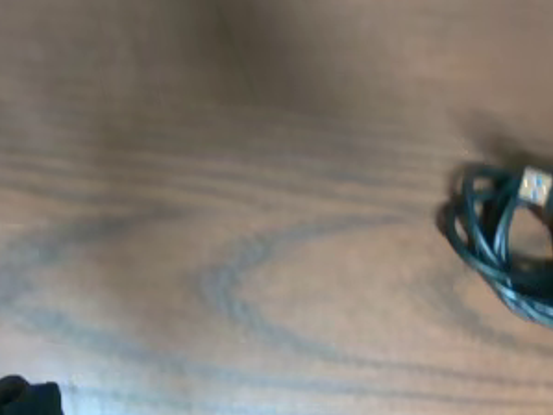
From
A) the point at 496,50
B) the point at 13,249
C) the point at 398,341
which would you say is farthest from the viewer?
the point at 496,50

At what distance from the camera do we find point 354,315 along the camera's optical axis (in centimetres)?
28.9

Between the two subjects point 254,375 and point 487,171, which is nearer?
point 254,375

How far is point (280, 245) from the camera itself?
28.8cm

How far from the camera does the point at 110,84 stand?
0.284 meters

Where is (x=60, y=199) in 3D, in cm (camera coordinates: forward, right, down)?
(27.5, -9.4, -0.4)

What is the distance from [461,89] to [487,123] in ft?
0.075

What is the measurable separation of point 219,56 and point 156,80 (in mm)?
32

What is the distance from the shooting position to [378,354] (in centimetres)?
28.9

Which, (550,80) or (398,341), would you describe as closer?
(398,341)

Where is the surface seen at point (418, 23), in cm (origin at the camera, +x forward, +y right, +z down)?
(31.3, 7.6, -9.8)

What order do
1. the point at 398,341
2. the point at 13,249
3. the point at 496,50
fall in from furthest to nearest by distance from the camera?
the point at 496,50 > the point at 398,341 > the point at 13,249

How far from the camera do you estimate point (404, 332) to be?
0.292 metres

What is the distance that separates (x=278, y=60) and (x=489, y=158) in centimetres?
12.2

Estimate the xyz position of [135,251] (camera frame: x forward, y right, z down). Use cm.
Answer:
(27.7, -6.2, 1.9)

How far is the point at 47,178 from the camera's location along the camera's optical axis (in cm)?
27.5

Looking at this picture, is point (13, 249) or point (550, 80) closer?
point (13, 249)

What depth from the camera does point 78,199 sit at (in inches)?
10.87

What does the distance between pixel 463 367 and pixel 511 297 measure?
1.69 inches

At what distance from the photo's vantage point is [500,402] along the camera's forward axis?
0.296m

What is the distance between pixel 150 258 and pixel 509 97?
20.5 cm

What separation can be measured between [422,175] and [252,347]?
120 millimetres

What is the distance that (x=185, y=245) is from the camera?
28.1 cm
